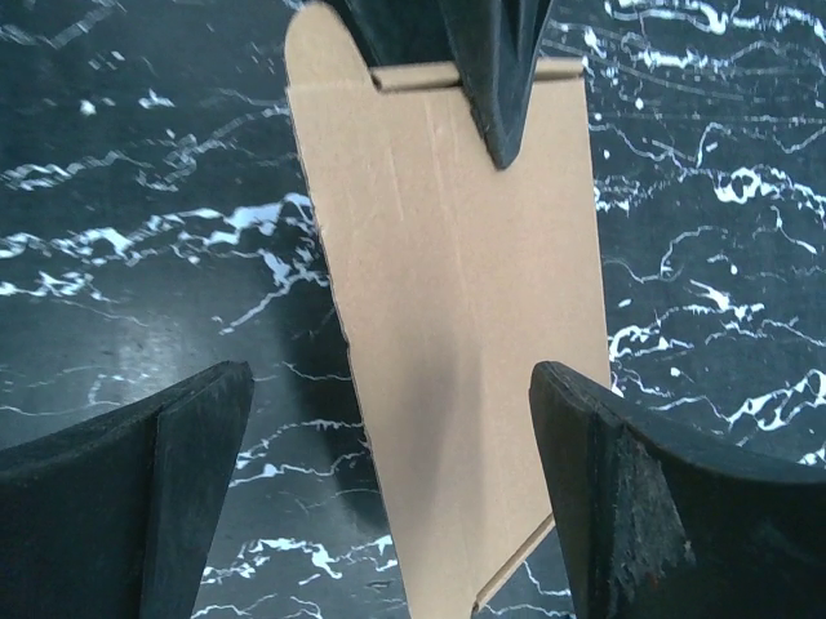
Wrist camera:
right of the claw: the brown cardboard blank at <466, 274>? -> Yes
100 millimetres forward along the gripper axis — would that still leave it short of the brown cardboard blank at <466, 274>? -> No
